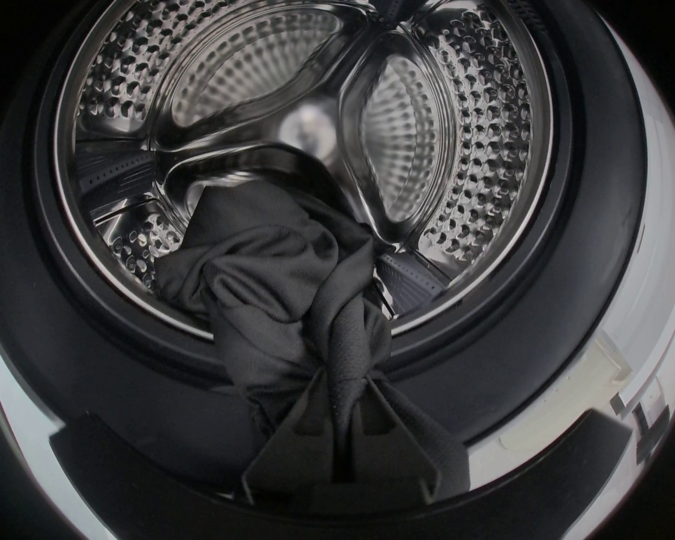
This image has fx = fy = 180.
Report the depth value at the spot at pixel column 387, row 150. 25.7 cm
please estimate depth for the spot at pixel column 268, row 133 18.5 cm
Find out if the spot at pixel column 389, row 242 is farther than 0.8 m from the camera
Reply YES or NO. NO
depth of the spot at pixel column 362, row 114 20.6 cm
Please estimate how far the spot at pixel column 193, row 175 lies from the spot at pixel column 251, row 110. 13.0 cm
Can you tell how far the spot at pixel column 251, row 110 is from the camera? 17.2 cm
